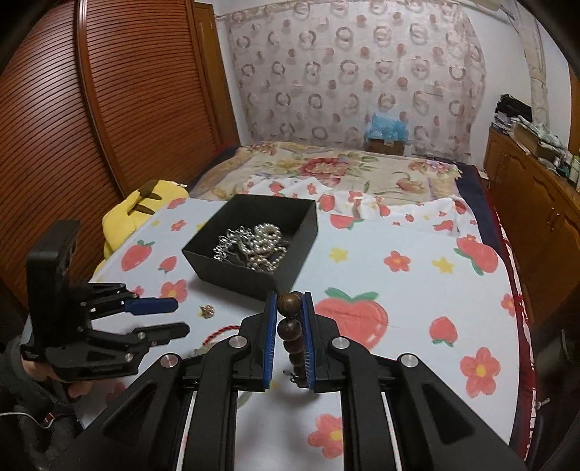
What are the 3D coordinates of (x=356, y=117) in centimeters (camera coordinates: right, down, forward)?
(59.8, -113.1, 169.3)

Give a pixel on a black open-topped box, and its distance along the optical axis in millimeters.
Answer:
[254, 254], 290 millimeters

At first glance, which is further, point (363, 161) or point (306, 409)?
point (363, 161)

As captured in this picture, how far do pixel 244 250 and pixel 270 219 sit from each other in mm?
63

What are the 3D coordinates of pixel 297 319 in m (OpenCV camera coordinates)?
(0.005, 0.039, 0.113)

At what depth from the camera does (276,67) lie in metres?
1.578

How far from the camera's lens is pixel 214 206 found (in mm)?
427

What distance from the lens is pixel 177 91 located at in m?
0.863

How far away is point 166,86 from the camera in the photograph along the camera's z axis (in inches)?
31.03

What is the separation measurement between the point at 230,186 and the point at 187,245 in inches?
32.61

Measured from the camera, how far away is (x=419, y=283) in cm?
22.9

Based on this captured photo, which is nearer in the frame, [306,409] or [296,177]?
[306,409]

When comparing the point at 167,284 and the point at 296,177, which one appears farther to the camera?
the point at 296,177

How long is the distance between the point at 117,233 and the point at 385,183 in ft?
3.576

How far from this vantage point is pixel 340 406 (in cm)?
15.3

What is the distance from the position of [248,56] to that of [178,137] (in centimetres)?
137.3

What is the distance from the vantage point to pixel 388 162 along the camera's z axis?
1.081 metres

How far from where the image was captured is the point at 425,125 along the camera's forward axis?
1.441 m
